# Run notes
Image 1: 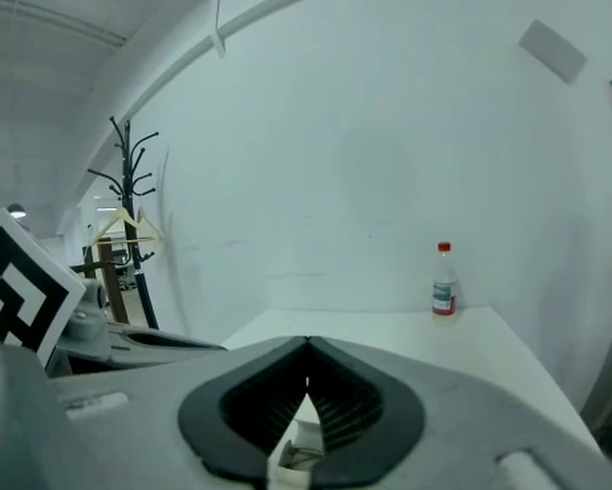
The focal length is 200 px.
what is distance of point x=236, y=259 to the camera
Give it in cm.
86.4cm
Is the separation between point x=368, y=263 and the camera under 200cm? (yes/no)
yes
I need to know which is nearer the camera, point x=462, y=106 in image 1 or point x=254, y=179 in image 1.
point x=462, y=106 in image 1
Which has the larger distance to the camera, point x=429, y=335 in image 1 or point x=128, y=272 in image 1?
point x=128, y=272 in image 1
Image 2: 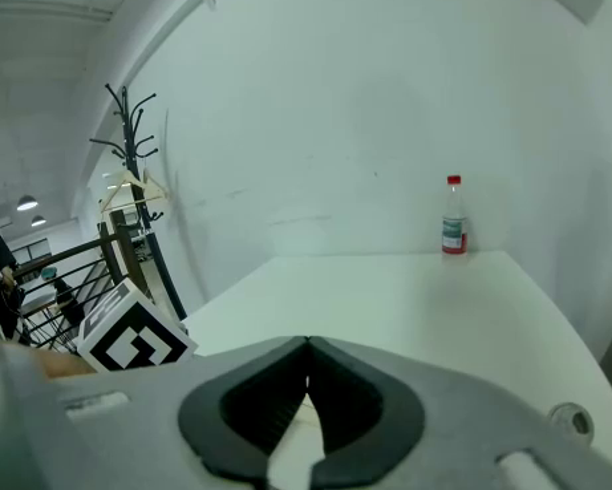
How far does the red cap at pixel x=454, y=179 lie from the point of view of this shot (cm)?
40.5cm
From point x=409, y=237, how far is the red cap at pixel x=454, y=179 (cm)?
22.9cm
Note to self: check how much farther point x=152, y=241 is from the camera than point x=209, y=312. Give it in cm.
40.9cm
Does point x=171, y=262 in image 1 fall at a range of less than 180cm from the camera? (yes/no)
yes
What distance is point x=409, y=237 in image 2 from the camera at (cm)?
58.8cm
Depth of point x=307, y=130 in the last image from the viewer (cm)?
61.7cm
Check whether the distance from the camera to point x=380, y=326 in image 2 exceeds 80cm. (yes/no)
no
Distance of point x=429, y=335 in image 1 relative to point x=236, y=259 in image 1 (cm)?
77.1cm
